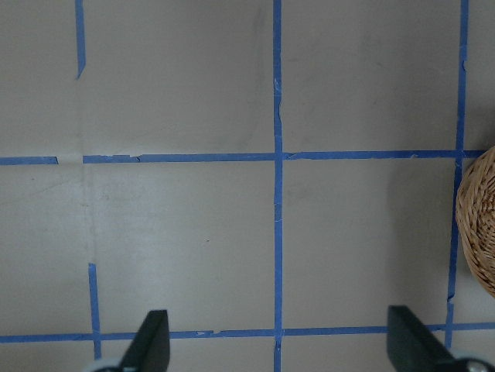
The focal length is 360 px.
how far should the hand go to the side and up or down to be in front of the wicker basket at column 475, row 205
right by 240mm and up by 12mm
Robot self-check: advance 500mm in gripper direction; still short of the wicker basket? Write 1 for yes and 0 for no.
0
